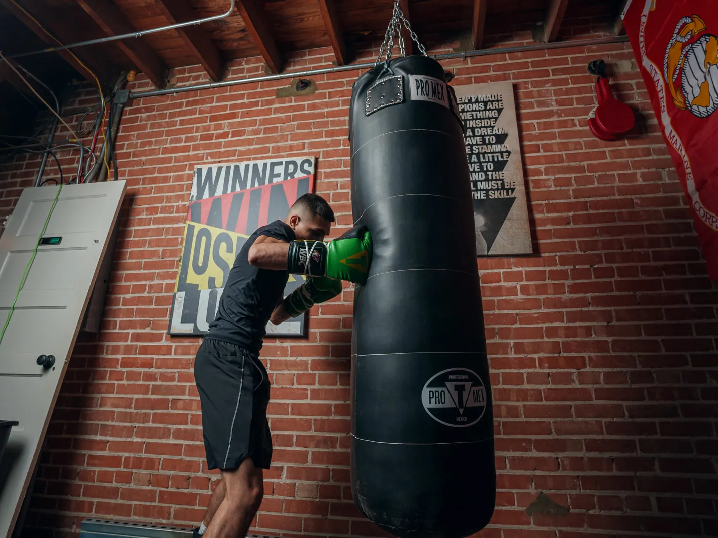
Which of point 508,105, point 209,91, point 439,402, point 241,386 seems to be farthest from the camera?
point 209,91

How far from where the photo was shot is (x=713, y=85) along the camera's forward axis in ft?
5.44

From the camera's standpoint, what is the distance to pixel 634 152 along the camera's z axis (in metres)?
2.32

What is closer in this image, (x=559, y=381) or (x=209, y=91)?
(x=559, y=381)

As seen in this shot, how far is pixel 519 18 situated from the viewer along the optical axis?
264cm

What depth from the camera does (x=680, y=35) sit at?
1826 mm

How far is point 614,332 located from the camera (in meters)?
2.08

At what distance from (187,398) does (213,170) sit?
157cm

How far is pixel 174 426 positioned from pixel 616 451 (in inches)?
97.6

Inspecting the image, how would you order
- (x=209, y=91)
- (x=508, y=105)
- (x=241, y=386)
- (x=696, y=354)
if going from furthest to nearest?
(x=209, y=91), (x=508, y=105), (x=696, y=354), (x=241, y=386)

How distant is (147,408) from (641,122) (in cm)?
357

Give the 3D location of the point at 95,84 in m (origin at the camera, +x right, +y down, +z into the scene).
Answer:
(-2.22, -1.56, 3.23)

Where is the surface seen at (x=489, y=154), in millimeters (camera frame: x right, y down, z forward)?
(832, -724, 2413)

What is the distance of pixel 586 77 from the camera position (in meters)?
2.49

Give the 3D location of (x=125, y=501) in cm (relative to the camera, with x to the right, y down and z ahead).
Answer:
(-138, 138, 227)

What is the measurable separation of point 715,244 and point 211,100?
332cm

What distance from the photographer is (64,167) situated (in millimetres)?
3082

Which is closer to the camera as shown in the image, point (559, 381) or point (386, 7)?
point (559, 381)

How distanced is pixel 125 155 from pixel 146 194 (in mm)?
415

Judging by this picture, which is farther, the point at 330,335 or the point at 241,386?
the point at 330,335

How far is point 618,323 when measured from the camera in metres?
2.09

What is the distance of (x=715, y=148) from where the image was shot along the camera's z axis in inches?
67.6

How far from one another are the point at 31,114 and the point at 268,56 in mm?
2236
